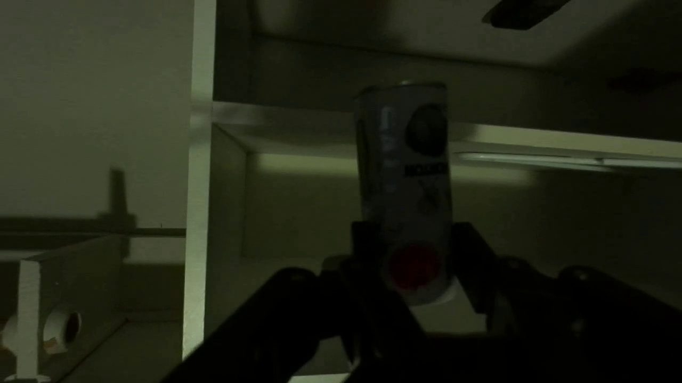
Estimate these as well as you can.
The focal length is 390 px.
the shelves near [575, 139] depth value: 0.297 meters
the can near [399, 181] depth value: 0.153 meters
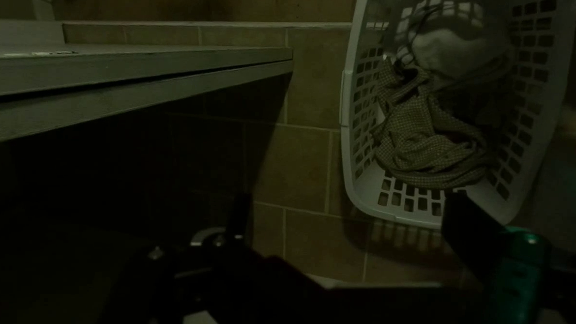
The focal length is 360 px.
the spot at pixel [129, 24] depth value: 1.320 meters
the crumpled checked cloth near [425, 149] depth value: 0.996 meters
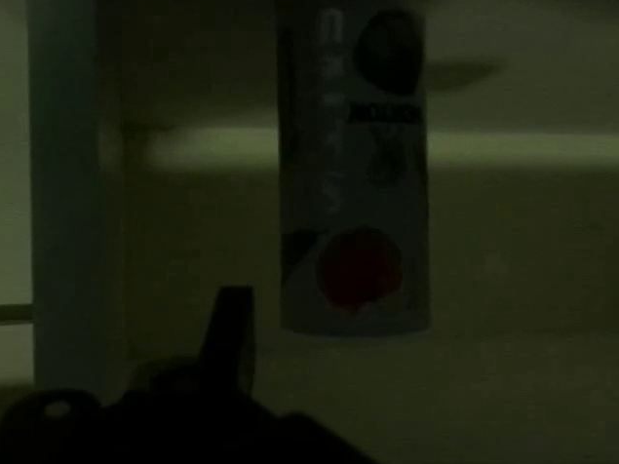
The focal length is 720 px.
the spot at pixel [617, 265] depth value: 0.607 meters
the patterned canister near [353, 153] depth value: 0.176 meters
